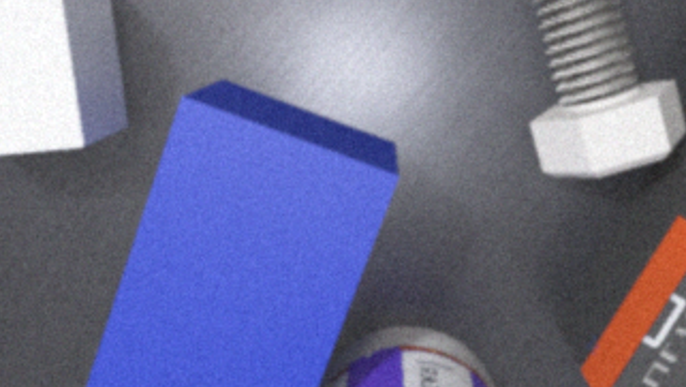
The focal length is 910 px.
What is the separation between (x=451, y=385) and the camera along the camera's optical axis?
22.0 cm

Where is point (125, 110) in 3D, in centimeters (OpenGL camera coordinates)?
(-5.9, 2.3, -24.6)

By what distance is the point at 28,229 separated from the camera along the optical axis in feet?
0.837

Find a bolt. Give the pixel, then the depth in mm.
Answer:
(584,24), 216 mm

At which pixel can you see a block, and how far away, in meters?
(229, 306), 0.203 meters

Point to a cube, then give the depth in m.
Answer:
(11,67), 0.207 m

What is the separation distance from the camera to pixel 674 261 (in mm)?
202

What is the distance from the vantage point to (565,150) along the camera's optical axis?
0.220m

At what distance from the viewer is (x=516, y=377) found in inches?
10.14

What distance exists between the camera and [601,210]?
0.247 meters

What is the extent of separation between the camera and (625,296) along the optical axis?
0.218 metres

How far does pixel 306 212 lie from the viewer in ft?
0.650
